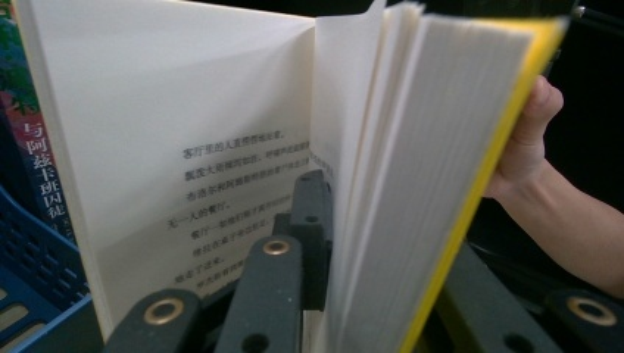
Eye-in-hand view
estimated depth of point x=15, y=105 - 6.4 inches.
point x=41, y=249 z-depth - 8.2 inches.
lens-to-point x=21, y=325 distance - 8.8 inches.
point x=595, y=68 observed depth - 31.2 inches.
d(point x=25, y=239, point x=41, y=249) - 0.7 inches.
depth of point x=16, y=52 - 6.1 inches.
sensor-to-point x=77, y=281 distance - 8.1 inches.
